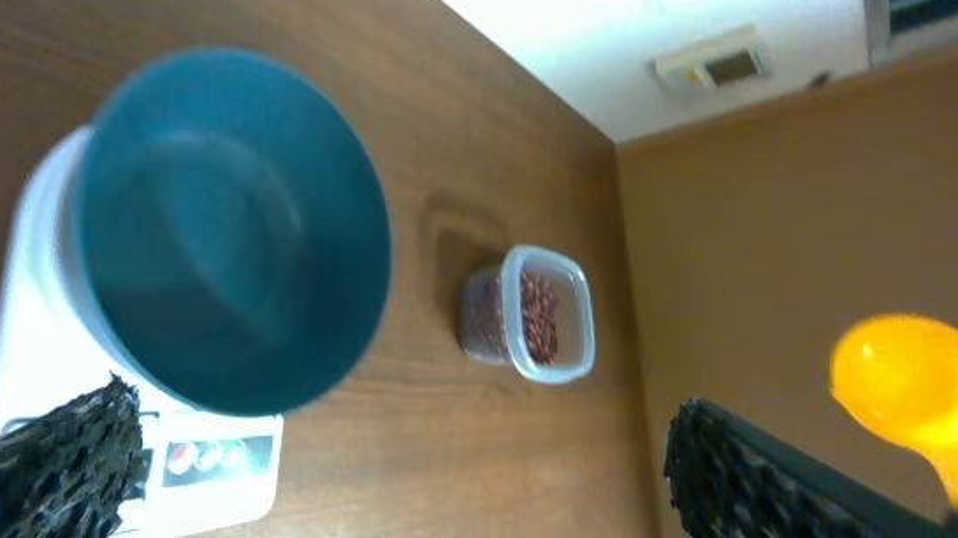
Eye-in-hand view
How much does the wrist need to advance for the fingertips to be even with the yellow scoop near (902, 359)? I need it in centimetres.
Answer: Roughly 17 centimetres ahead of the tips.
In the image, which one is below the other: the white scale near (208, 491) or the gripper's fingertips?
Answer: The white scale near (208, 491) appears below the gripper's fingertips in the image.
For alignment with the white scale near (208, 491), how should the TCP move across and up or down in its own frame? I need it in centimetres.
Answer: To line the gripper up with the white scale near (208, 491) in its own frame, it should move 11 centimetres to the left and 19 centimetres down.
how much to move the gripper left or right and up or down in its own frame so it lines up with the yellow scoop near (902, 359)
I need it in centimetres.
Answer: Go 26 centimetres to the right and 12 centimetres down.
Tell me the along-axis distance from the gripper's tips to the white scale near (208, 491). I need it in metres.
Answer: 0.14 metres ahead.
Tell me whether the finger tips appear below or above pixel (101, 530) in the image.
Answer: In the image, the finger tips are above pixel (101, 530).
